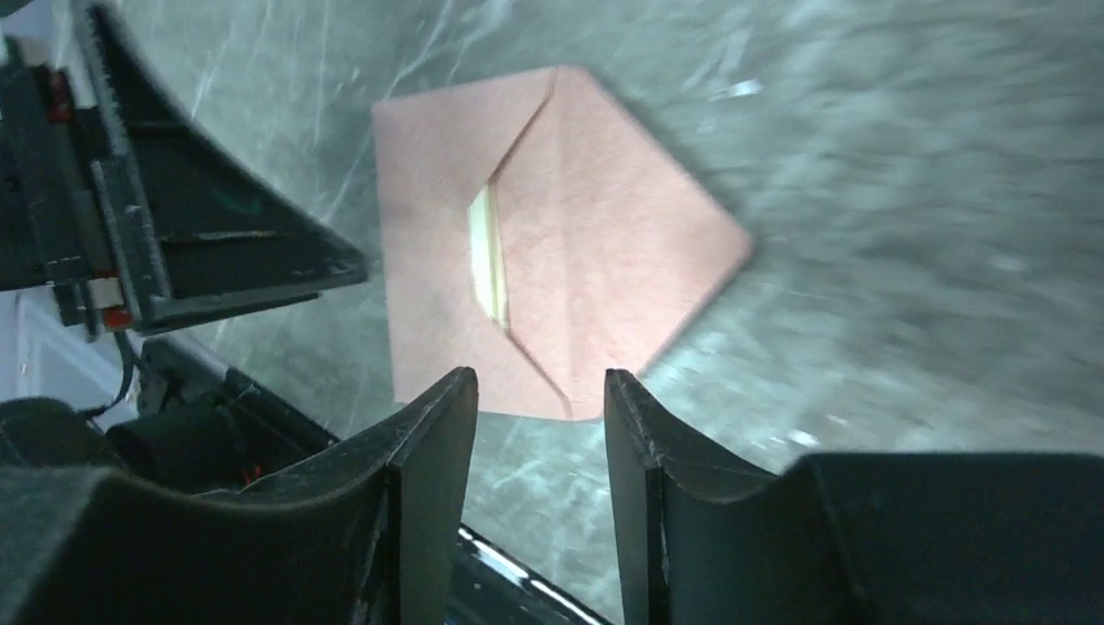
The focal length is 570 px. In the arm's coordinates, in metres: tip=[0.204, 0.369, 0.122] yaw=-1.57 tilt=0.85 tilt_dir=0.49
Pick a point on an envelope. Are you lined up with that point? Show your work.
Envelope: at (612, 235)
Spot straight below the gripper: (670, 320)
Gap right in the image ≈ -0.028 m
Gap up in the image ≈ 0.037 m
Image right, in the arm's axes = (cos(yaw), sin(yaw)) = (cos(-1.57), sin(-1.57)) = (0.001, -1.000)
Image up, in the arm's axes = (-sin(yaw), cos(yaw)) = (1.000, 0.001)
Move = gap right · image right + gap up · image up = -0.028 · (0.001, -1.000) + 0.037 · (1.000, 0.001) = (0.037, 0.028) m
Target = tip + move = (0.204, 0.369) + (0.037, 0.028) = (0.241, 0.397) m
Distance to move = √(0.037² + 0.028²) = 0.046 m
Lined up (within 0.02 m)? 0.046 ≥ 0.02, so no
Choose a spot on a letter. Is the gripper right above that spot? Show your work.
Letter: at (484, 254)
Spot straight below the gripper: (670, 320)
Gap right in the image ≈ -0.096 m
Gap up in the image ≈ 0.026 m
Image right, in the arm's axes = (cos(yaw), sin(yaw)) = (cos(-1.57), sin(-1.57)) = (0.001, -1.000)
Image up, in the arm's axes = (-sin(yaw), cos(yaw)) = (1.000, 0.001)
Move = gap right · image right + gap up · image up = -0.096 · (0.001, -1.000) + 0.026 · (1.000, 0.001) = (0.026, 0.096) m
Target = tip + move = (0.204, 0.369) + (0.026, 0.096) = (0.230, 0.465) m
Distance to move = √(0.026² + 0.096²) = 0.099 m
Lined up (within 0.02 m)? 0.099 ≥ 0.02, so no
